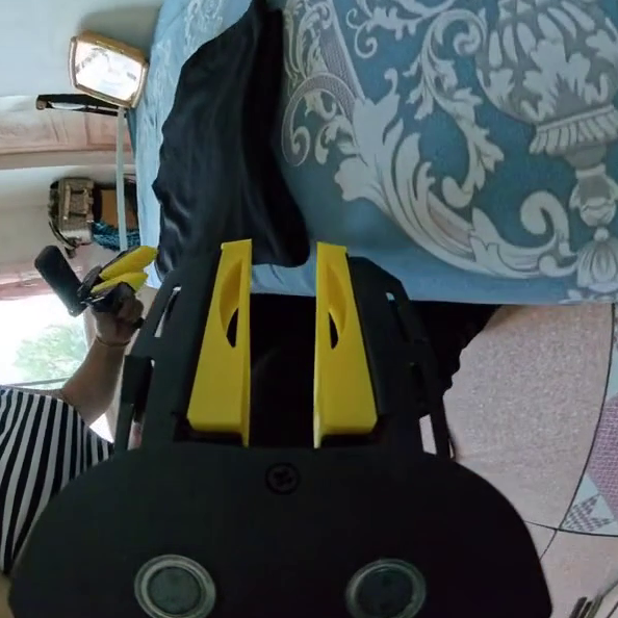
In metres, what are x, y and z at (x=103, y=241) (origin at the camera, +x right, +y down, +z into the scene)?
(-2.382, -0.689, 2.782)

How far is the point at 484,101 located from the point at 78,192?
329.1 cm

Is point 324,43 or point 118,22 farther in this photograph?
point 118,22

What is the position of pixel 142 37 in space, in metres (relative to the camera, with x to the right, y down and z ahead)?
(-0.760, -1.204, 0.794)

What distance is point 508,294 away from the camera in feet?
0.520

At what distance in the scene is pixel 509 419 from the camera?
2.298ft

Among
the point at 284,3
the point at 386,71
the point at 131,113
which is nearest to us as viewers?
the point at 386,71

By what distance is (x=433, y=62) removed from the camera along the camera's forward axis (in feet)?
0.405

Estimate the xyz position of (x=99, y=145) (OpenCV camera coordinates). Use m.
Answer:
(-1.872, -1.382, 1.873)

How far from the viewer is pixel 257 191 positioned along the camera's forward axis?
0.868 feet

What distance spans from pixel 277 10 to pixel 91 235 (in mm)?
3250

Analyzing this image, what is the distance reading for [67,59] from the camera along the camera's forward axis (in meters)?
0.741

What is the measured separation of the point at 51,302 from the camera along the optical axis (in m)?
2.878

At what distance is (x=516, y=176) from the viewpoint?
112 millimetres

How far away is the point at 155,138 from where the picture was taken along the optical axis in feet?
2.740

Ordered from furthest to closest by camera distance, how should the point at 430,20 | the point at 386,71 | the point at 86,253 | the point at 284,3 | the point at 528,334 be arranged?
1. the point at 86,253
2. the point at 528,334
3. the point at 284,3
4. the point at 386,71
5. the point at 430,20

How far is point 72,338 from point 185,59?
13.295ft

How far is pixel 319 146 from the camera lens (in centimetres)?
21.6

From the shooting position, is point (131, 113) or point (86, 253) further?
point (86, 253)

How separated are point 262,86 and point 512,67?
10.09 inches

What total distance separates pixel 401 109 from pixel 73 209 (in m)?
3.201

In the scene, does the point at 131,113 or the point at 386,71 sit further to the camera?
the point at 131,113

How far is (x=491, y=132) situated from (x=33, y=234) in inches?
167.45
